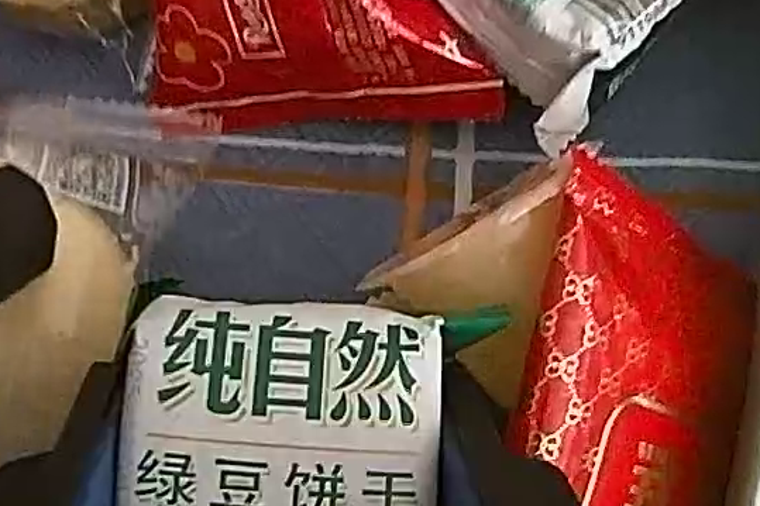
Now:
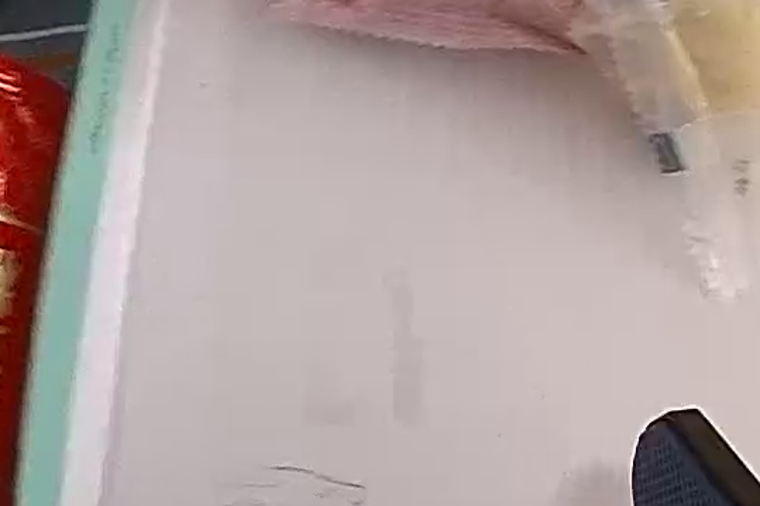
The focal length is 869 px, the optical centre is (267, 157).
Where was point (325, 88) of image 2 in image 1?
out of view
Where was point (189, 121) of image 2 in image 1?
out of view
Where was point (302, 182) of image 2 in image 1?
out of view
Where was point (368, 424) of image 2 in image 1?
out of view
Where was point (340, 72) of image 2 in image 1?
out of view
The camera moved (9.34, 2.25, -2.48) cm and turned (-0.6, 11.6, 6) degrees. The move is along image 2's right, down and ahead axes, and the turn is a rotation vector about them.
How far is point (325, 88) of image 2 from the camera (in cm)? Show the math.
Match in image 1: out of view, so can't triangulate
Depth by eye ≈ 18.4 cm
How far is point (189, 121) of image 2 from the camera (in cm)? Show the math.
Match in image 1: out of view, so can't triangulate
Depth by eye ≈ 18.4 cm
